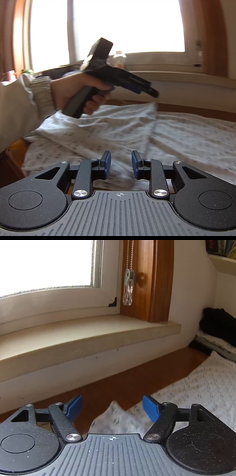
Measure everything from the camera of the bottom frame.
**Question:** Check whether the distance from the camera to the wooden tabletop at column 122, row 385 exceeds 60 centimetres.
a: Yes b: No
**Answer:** b

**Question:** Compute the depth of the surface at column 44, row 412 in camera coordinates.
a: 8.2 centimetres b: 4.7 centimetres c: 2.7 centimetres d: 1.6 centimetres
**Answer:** a

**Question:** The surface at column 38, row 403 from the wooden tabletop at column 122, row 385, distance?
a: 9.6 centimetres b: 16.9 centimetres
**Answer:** b

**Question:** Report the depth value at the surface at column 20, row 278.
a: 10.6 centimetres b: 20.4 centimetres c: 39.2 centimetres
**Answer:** b

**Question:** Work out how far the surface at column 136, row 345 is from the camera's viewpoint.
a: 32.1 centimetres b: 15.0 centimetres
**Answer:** a

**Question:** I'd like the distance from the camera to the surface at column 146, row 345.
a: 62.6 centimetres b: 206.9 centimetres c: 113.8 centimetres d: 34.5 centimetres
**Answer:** d

